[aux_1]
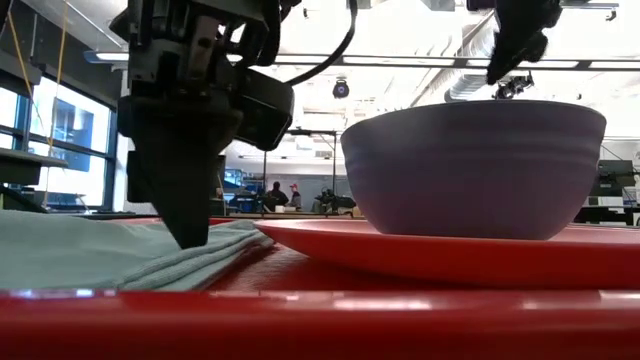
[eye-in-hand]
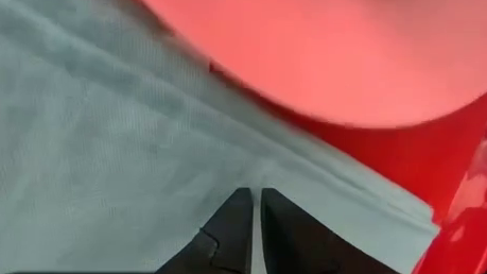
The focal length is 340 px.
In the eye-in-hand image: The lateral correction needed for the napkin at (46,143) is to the left.
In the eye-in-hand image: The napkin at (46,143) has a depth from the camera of 10 cm.
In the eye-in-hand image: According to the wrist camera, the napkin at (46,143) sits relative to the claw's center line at 2 cm up.
